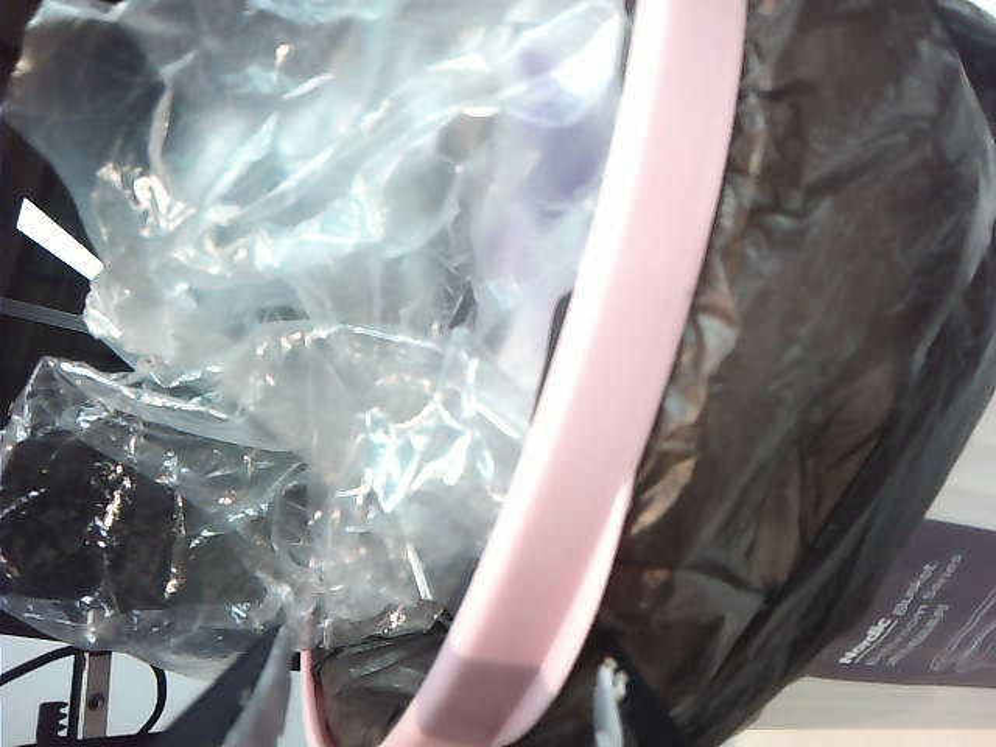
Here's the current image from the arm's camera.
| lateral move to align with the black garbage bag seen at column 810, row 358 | 5 cm to the right |
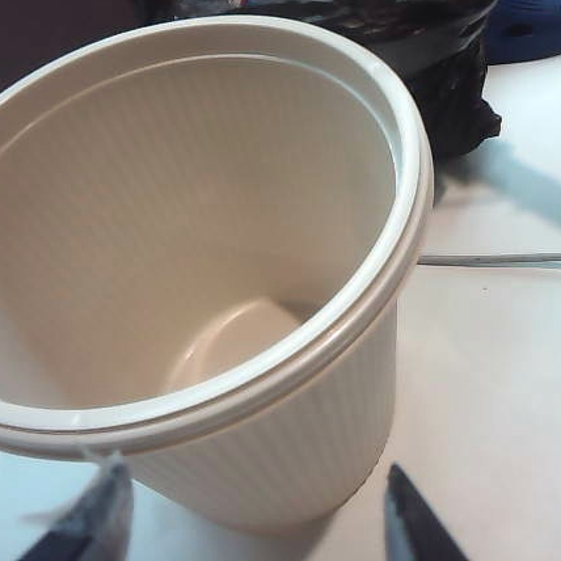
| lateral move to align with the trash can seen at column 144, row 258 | 11 cm to the left |
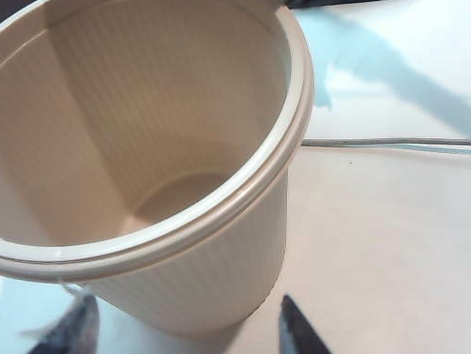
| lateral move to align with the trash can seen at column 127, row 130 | 10 cm to the left |
